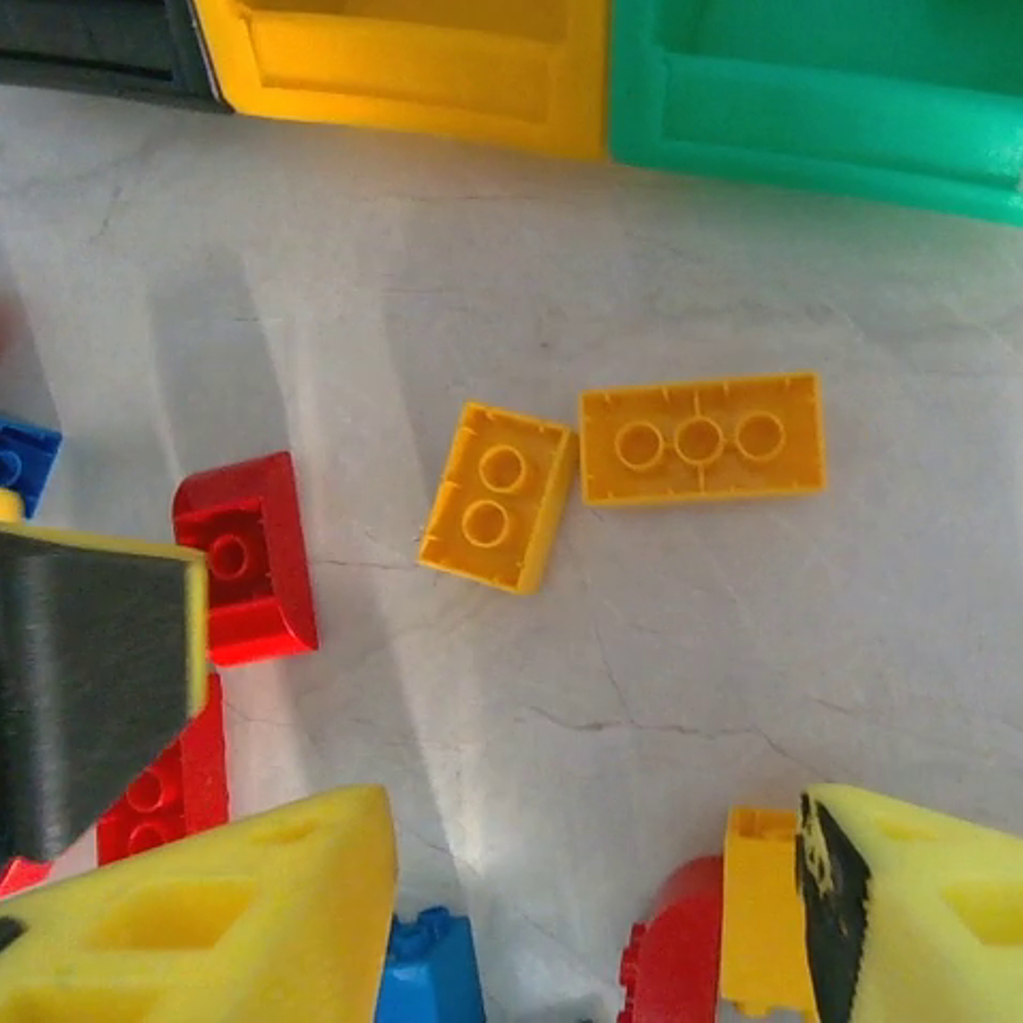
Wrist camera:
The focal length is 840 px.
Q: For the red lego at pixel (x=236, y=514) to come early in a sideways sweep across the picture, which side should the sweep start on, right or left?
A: Left
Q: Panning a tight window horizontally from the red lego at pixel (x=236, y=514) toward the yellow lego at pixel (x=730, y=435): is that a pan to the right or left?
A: Right
